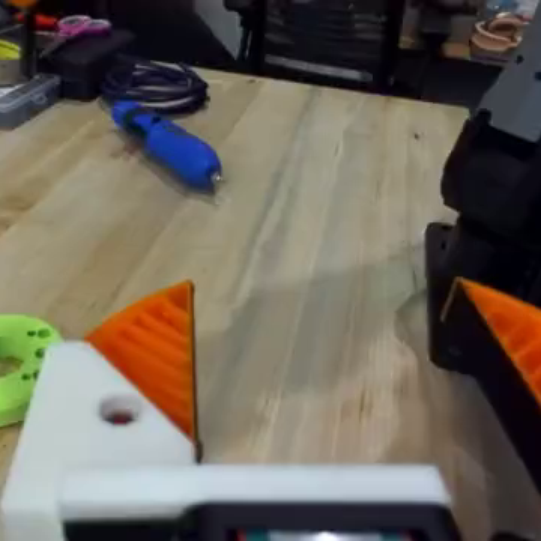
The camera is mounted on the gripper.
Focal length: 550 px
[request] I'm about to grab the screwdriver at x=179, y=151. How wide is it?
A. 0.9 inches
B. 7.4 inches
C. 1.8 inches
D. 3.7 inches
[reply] C
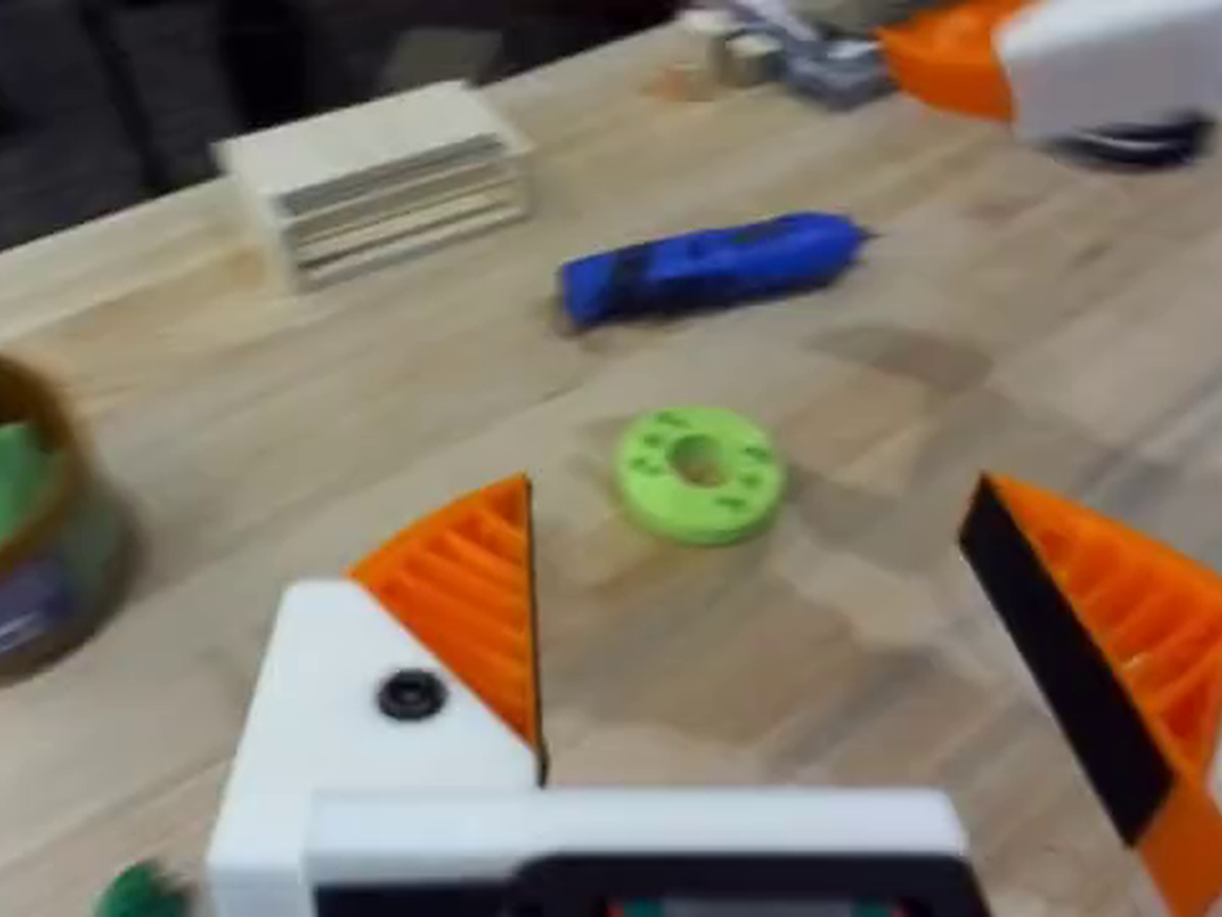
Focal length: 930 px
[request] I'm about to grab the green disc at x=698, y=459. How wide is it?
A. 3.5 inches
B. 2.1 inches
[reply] A
